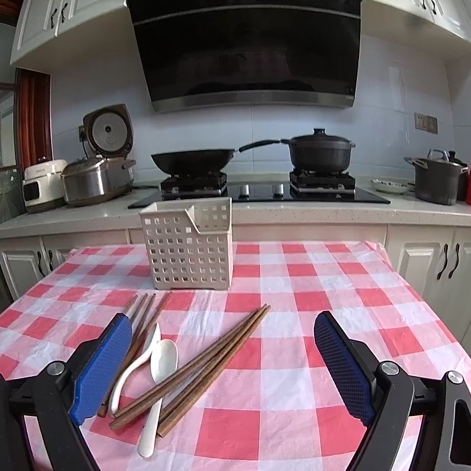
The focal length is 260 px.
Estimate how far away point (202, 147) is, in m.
1.150
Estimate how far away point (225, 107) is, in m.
1.067
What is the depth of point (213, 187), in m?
0.852
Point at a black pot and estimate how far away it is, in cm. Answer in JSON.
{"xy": [316, 151], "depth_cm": 74.9}
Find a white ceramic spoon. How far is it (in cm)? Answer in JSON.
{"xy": [165, 355], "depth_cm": 28.3}
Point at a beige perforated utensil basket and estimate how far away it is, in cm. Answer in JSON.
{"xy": [188, 241], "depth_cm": 42.0}
